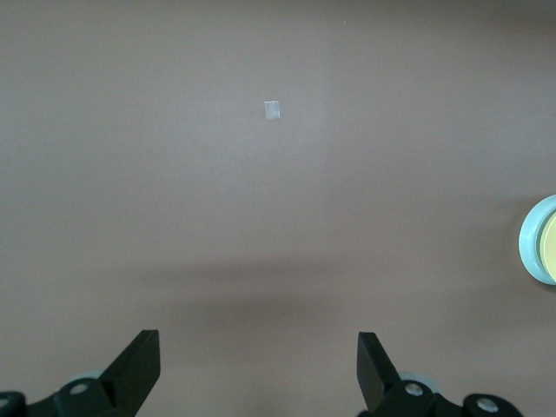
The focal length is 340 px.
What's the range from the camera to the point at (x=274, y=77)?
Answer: 57.2 centimetres.
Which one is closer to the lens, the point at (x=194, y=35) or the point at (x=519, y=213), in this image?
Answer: The point at (x=194, y=35).
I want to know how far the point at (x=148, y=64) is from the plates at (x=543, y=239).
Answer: 75.6 centimetres.
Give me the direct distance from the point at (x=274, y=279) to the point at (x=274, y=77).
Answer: 35.0 centimetres.
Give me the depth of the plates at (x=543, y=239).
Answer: 60.5 centimetres.
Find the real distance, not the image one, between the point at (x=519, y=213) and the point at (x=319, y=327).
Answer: 44.0 centimetres.
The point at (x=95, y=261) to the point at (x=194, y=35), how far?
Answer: 41.5 centimetres.
